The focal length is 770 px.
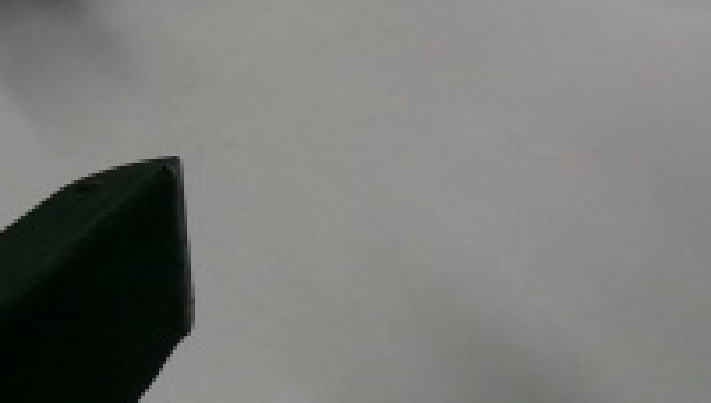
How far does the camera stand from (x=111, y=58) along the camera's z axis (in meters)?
0.305

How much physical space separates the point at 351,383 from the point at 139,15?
0.630 feet

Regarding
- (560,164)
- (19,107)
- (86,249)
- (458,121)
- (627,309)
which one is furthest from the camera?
(19,107)

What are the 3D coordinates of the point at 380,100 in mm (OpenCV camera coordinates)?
(8, -31, 236)

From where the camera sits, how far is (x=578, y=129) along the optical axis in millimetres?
201

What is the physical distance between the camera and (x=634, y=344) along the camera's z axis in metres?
0.164

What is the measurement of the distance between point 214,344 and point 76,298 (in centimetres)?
13.8

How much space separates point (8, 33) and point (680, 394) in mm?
307

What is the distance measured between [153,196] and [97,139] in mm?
203

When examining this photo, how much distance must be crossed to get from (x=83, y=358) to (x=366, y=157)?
6.05 inches

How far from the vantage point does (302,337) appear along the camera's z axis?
0.201m

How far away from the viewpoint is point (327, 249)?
213mm

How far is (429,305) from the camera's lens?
0.625 ft

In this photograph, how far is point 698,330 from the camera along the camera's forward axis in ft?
0.524

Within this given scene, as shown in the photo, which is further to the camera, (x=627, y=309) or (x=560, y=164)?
(x=560, y=164)

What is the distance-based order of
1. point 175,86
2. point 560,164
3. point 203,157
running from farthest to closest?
point 175,86 → point 203,157 → point 560,164

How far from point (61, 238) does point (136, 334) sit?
0.014 meters

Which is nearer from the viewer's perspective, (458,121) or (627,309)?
(627,309)

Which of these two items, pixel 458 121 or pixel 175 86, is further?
pixel 175 86

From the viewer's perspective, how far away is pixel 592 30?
21.8 cm

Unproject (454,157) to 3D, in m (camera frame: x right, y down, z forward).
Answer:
(0.028, -0.012, 0.213)

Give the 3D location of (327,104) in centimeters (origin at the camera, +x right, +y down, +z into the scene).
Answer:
(-0.8, -3.1, 24.5)

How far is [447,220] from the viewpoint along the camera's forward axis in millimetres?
202
